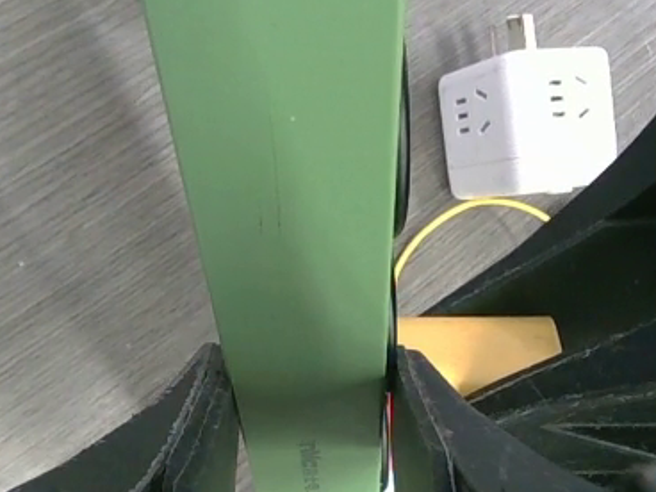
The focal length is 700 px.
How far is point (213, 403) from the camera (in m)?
0.109
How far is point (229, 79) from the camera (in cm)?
8.2
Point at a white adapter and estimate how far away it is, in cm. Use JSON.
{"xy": [526, 111], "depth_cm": 27.9}
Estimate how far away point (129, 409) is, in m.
0.269
